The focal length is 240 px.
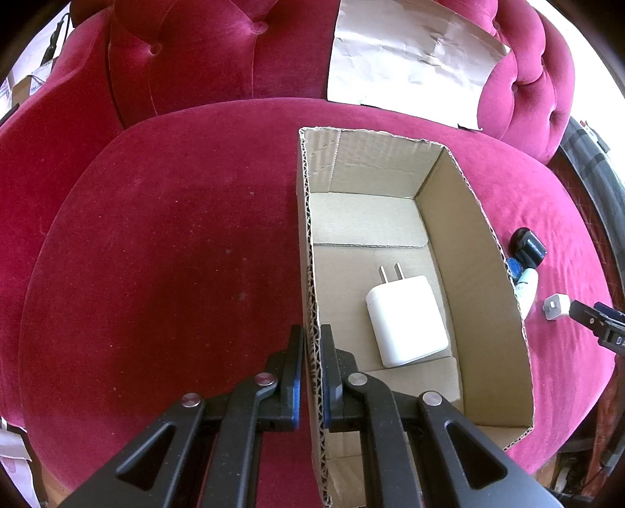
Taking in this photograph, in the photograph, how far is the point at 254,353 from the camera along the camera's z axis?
0.464ft

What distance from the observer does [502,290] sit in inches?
4.18

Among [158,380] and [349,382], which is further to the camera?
[158,380]

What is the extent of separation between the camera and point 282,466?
0.358 feet

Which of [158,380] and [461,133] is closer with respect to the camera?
[158,380]

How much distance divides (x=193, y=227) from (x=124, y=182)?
5.64 inches

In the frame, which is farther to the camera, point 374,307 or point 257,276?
point 257,276

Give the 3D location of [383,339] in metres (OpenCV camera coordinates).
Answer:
(0.043, 0.040, 0.130)

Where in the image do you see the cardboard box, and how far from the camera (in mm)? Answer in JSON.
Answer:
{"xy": [481, 235], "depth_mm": 125}

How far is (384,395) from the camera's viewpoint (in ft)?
0.21

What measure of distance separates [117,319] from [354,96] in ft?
1.36

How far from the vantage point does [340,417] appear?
0.06 m

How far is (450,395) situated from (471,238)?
10.9 cm

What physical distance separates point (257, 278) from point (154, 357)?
0.308 feet

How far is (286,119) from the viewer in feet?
0.88

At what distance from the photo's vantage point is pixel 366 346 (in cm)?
14.5

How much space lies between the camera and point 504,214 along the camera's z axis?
0.23 metres

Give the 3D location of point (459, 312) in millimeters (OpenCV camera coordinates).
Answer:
(109, 31, 148)
